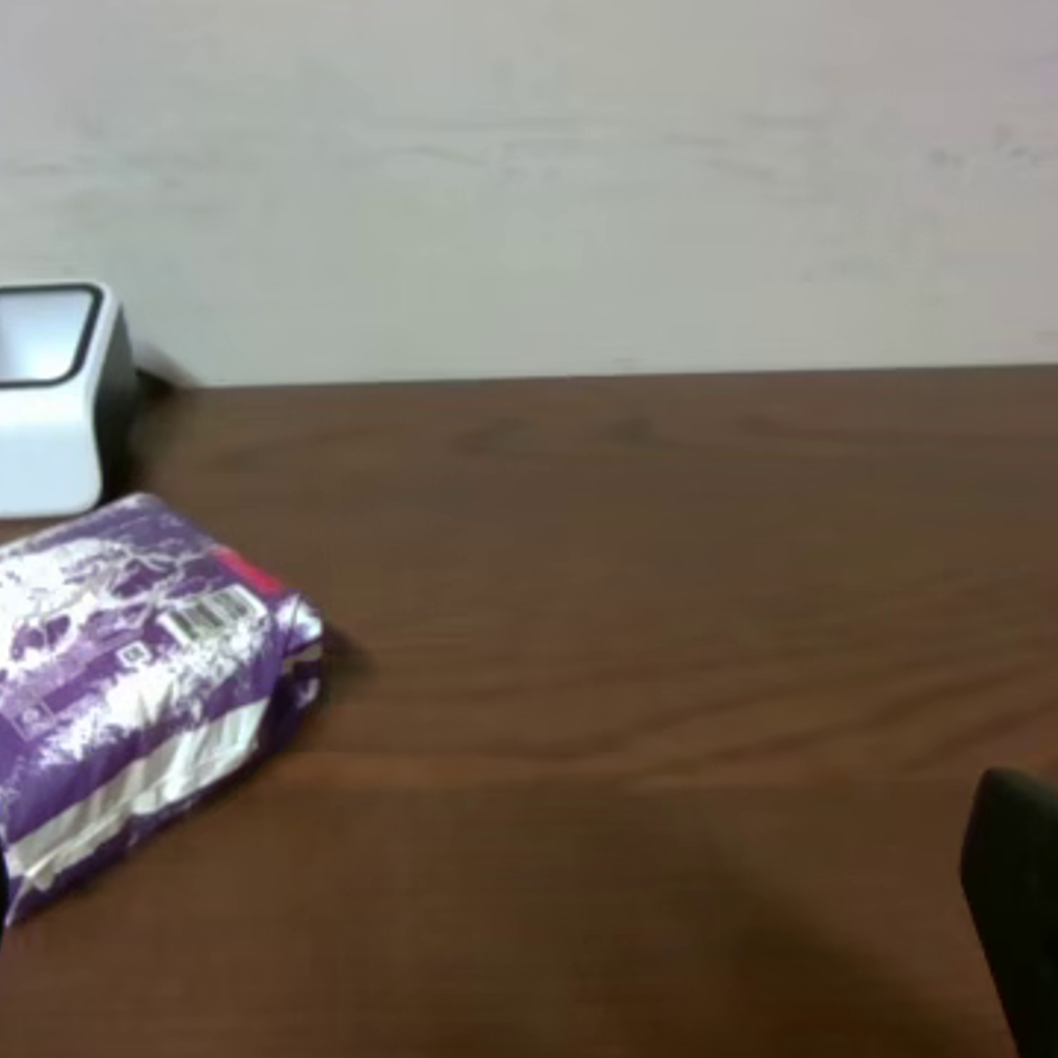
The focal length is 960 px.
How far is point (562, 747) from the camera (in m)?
0.331
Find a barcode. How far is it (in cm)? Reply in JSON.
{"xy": [221, 606], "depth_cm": 31.1}
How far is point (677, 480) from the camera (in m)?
0.491
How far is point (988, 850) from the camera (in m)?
0.093
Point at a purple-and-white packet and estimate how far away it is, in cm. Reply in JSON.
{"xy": [77, 674], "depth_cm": 28.1}
